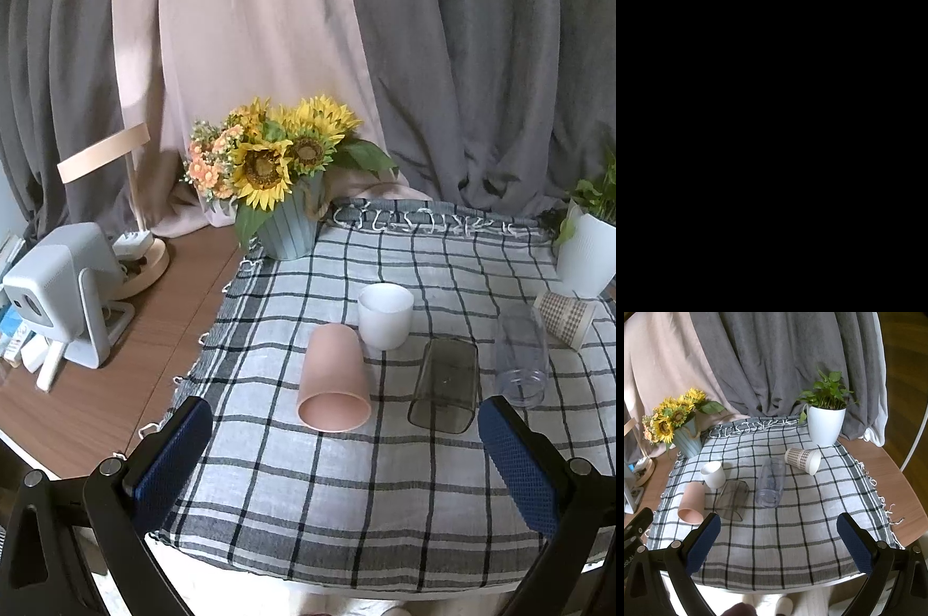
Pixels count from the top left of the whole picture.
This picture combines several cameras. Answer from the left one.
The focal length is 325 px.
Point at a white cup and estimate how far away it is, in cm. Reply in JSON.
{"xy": [385, 313], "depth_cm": 36.8}
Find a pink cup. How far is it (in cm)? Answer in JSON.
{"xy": [331, 379], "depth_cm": 30.5}
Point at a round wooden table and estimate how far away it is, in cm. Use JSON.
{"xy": [101, 397], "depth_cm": 35.7}
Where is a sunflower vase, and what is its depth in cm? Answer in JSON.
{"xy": [291, 223], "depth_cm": 51.6}
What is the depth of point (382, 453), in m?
0.313
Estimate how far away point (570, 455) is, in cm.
28.1
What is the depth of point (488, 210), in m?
0.617
